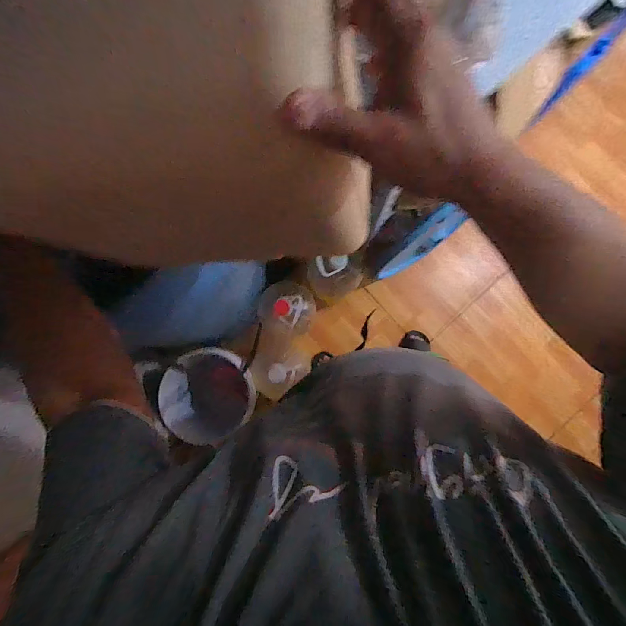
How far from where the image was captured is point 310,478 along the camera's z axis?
10.24 inches

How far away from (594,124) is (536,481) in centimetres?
200.1

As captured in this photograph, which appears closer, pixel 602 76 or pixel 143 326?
pixel 143 326

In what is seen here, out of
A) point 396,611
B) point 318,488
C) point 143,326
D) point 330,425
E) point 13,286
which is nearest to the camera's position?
point 396,611

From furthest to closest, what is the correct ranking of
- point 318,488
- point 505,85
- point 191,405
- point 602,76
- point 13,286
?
point 602,76 → point 191,405 → point 505,85 → point 13,286 → point 318,488

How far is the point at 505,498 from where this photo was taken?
195 millimetres

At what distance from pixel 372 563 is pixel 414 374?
226 mm

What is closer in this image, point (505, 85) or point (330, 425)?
point (330, 425)

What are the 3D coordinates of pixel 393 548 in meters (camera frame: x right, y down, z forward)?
(0.046, 0.135, 0.196)

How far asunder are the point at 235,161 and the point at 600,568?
2.798 feet

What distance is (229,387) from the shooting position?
143.9cm

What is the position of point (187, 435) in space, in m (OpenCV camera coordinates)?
(-0.479, 0.469, 1.310)

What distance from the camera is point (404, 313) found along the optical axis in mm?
1493

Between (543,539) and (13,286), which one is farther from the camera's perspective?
(13,286)

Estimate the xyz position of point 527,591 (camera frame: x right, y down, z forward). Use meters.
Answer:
(0.097, 0.125, 0.155)

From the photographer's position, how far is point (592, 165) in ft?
5.334

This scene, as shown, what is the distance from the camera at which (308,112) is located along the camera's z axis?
162 mm

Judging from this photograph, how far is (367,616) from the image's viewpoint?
16.7 cm

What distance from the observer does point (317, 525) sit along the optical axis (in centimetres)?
21.8

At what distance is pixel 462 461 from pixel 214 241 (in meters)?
0.808

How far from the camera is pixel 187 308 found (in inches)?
41.72

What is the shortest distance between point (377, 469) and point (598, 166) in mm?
2027

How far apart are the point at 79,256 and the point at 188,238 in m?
0.260
